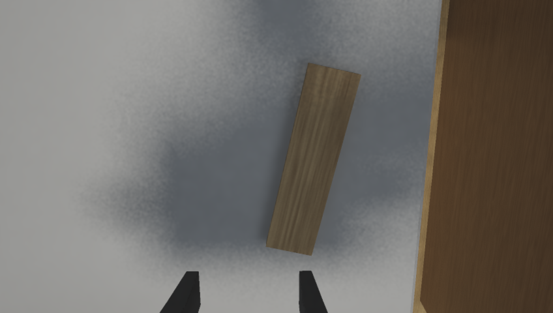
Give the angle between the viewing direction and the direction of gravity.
16 degrees

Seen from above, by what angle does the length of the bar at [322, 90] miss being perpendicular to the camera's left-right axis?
10 degrees

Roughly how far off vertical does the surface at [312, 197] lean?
90 degrees

